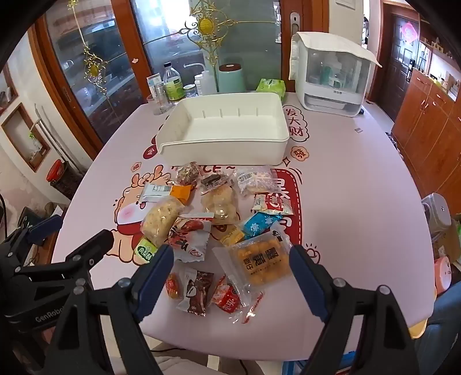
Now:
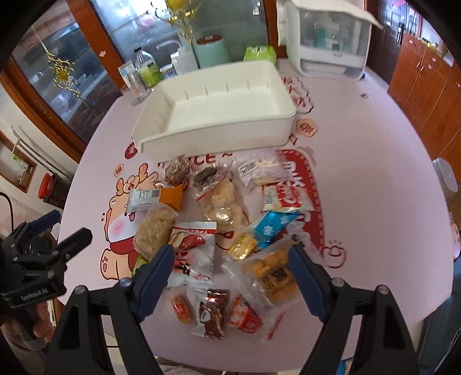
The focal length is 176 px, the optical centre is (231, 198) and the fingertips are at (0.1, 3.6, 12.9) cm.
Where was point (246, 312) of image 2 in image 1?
[227, 290]
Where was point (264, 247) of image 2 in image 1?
[249, 238]
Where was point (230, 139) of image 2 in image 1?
[235, 153]
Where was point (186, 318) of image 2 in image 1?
[175, 293]
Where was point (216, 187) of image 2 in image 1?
[218, 189]
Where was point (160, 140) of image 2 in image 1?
[177, 145]
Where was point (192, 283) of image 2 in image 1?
[187, 258]
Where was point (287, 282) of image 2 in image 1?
[266, 266]
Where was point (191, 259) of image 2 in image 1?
[189, 238]
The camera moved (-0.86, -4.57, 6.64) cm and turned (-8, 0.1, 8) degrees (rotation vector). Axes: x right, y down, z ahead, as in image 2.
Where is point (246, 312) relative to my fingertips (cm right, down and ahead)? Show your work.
Same point in image 1: (227, 290)
Lens distortion: too large to triangulate
Depth: about 19.8 cm
Right of the camera: about 2.0 cm
Down from the camera: about 15.1 cm
From the fingertips = (right, down, depth) - fingertips = (2.0, 15.1, 19.8) - (0.1, 3.6, 12.9) = (1.9, 11.5, 6.9) cm
Between the fingers? no
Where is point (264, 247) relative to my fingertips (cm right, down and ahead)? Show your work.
Same point in image 1: (249, 238)
Lens distortion: small
Corrected for the turn = (249, 238) rotated by (8, -0.1, -8) degrees = (252, 210)
Shift in y = 210 - 247 = -37 px
Pixels from centre = 210 - 198 = 12 px
Depth = (focal length * move down - pixels from centre * move ahead) / shift = (176 * (-4.57) - 12 * 6.64) / (-37) = (-804.32 - 79.68) / (-37) = -884 / (-37) = 23.9 cm
Right of the camera: about 4.7 cm
Down from the camera: about 6.9 cm
From the fingertips = (right, down, depth) - fingertips = (4.7, 6.9, 23.9) - (0.1, 3.6, 12.9) = (4.6, 3.3, 11.0) cm
Between the fingers? no
